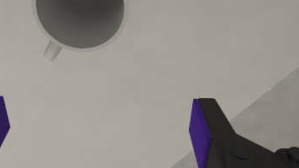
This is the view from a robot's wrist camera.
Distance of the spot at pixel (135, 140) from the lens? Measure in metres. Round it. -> 0.40
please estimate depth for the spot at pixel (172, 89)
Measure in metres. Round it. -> 0.36
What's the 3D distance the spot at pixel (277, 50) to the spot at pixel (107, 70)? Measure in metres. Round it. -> 0.19
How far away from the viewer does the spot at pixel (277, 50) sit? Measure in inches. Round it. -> 14
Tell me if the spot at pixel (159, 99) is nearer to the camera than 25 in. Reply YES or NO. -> YES
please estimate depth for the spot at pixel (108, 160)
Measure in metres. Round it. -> 0.42
